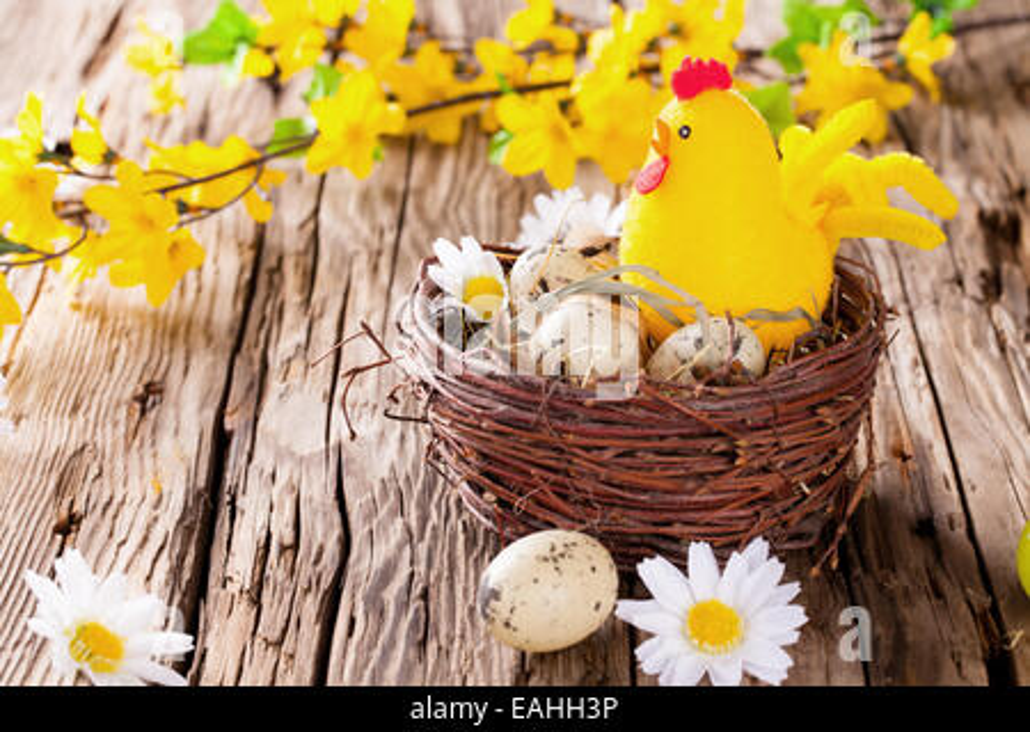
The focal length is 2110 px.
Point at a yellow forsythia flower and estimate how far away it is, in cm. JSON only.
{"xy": [138, 236], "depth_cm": 62.1}
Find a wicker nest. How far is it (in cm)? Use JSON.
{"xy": [658, 440], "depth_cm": 49.2}
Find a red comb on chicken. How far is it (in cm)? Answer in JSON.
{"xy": [699, 78], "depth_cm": 52.0}
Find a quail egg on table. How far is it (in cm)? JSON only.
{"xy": [548, 591], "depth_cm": 48.8}
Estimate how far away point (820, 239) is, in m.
0.531
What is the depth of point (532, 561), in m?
0.488
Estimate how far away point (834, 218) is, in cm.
53.0
